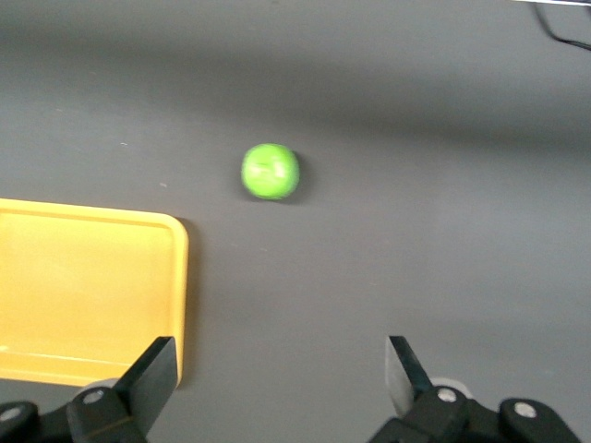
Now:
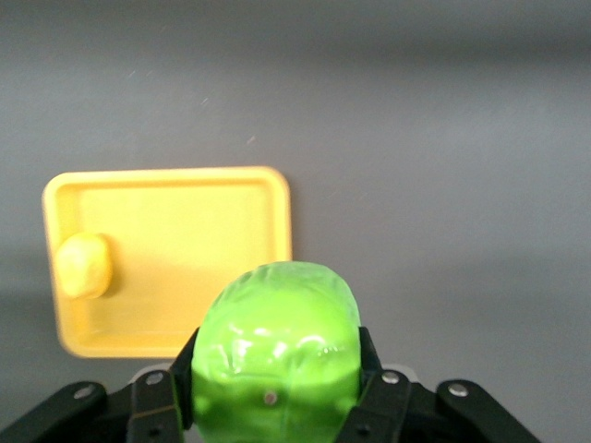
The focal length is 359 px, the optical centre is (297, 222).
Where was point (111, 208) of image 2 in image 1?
[26, 230]
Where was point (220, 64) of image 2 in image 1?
[140, 111]
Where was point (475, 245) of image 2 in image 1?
[363, 309]
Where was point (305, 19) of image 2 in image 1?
[221, 80]
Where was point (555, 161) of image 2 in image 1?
[446, 239]
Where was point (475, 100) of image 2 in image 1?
[373, 172]
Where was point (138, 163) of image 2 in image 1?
[55, 193]
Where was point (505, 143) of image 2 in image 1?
[399, 216]
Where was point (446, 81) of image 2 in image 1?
[348, 152]
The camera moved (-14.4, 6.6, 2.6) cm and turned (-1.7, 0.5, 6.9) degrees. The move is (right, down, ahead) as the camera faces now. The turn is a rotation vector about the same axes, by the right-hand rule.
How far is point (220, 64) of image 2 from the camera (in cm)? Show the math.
In image 1: (140, 111)
Lens distortion: small
Corrected for the turn = (140, 111) rotated by (1.7, -0.5, -6.9) degrees = (122, 119)
Disparity in x = 122 − 220 = -98 px
Pixels from centre = 122 − 297 = -175 px
Depth = (focal length × move right − pixels from centre × move ahead) / disparity = (359 × (-14.4) − (-175) × 2.6) / (-98) = (-5169.6 − (-455)) / (-98) = -4714.6 / (-98) = 48.1 cm
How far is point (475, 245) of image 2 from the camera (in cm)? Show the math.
In image 1: (363, 309)
Lens distortion: small
Corrected for the turn = (363, 309) rotated by (1.7, -0.5, -6.9) degrees = (369, 289)
Disparity in x = 369 − 475 = -106 px
Pixels from centre = 369 − 297 = 72 px
Depth = (focal length × move right − pixels from centre × move ahead) / disparity = (359 × (-14.4) − 72 × 2.6) / (-106) = (-5169.6 − 187.2) / (-106) = -5356.8 / (-106) = 50.5 cm
